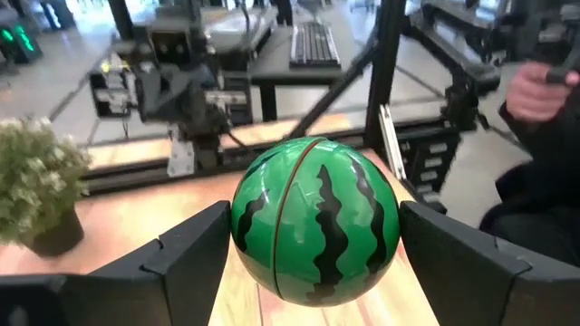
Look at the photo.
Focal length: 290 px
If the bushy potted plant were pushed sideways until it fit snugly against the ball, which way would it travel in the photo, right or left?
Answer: right
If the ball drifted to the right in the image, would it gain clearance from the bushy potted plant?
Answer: yes
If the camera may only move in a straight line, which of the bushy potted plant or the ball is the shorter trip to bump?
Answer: the ball
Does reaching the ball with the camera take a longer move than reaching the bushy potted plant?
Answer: no
